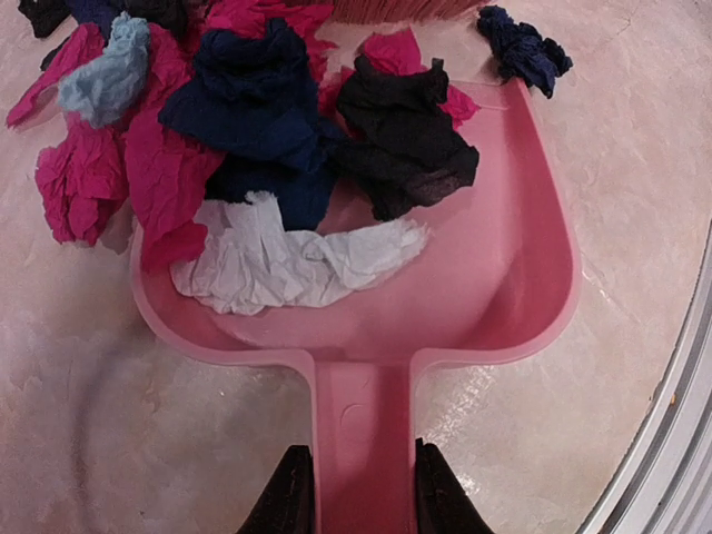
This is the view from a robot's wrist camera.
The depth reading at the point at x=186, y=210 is 0.105 m.
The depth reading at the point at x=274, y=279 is 0.122 m.
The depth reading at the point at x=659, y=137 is 0.164 m.
